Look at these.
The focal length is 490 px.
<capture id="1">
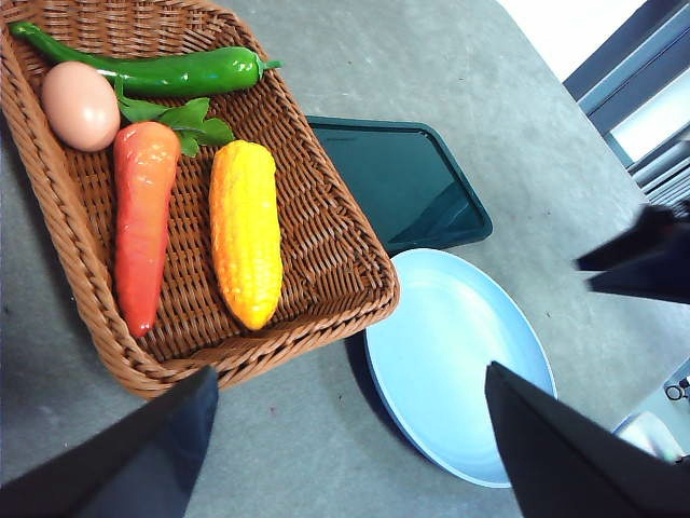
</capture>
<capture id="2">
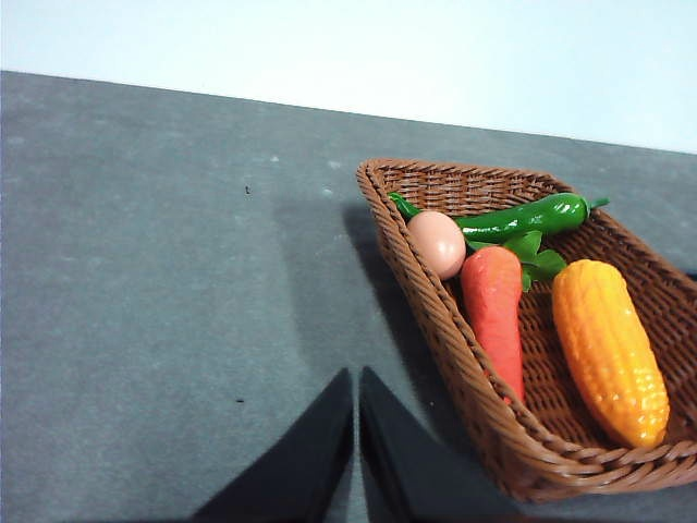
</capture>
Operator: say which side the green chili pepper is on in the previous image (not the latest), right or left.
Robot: left
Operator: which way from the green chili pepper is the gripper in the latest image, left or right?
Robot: left
